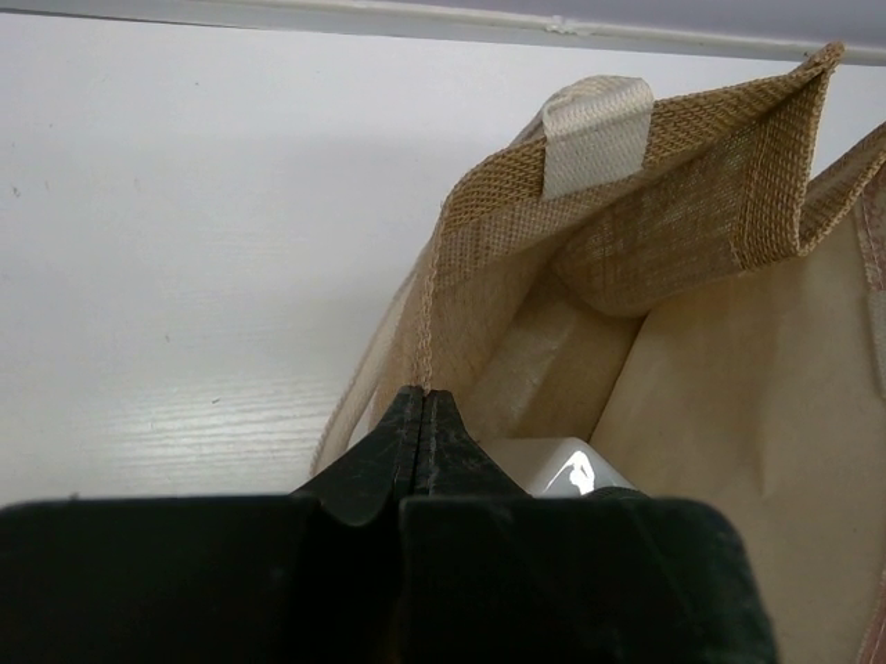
the canvas bag at pixel <589, 296> offset from gripper (L/R) (inches)	4 right
the canvas bag at pixel <589, 296> depth (inches)	14
